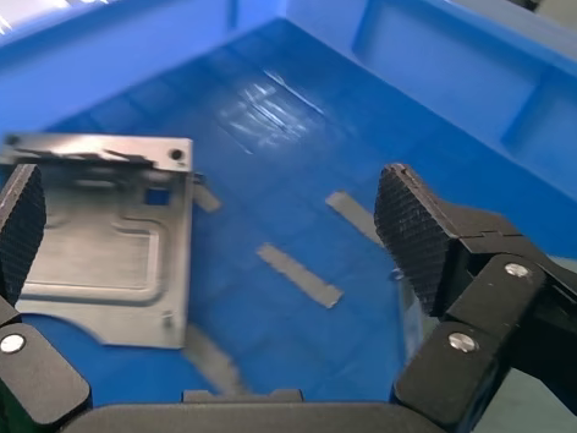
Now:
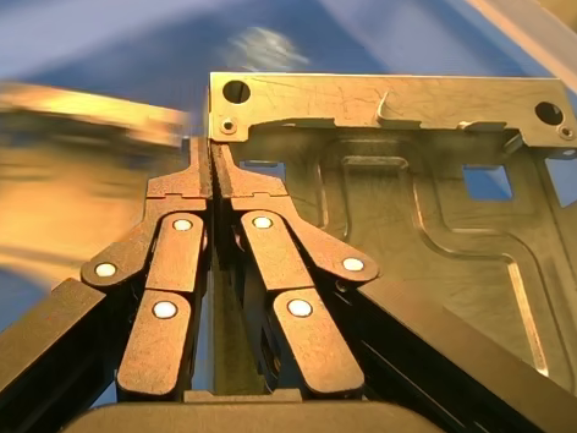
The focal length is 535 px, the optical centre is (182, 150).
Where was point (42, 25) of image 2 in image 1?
[43, 78]
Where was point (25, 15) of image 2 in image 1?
[25, 69]
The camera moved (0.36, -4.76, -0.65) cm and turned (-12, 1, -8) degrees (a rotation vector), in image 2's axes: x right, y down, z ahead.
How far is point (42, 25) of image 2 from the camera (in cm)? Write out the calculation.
Same point in image 1: (43, 78)
Lens distortion: small
Corrected for the turn = (43, 78) rotated by (12, -1, 8) degrees = (45, -63)
Shift in y = -63 - 25 = -88 px
Pixels from centre = -63 - 150 = -213 px
Depth = (focal length * move down - pixels from centre * move ahead) / shift = (535 * (-4.76) - (-213) * (-0.65)) / (-88) = (-2546.6 - 138.45) / (-88) = -2685.05 / (-88) = 30.5 cm
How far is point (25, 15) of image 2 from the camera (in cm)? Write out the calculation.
Same point in image 1: (25, 69)
Lens distortion: small
Corrected for the turn = (25, 69) rotated by (12, -1, 8) degrees = (27, -75)
Shift in y = -75 - 15 = -90 px
Pixels from centre = -75 - 150 = -225 px
Depth = (focal length * move down - pixels from centre * move ahead) / shift = (535 * (-4.76) - (-225) * (-0.65)) / (-90) = (-2546.6 - 146.25) / (-90) = -2692.85 / (-90) = 29.9 cm
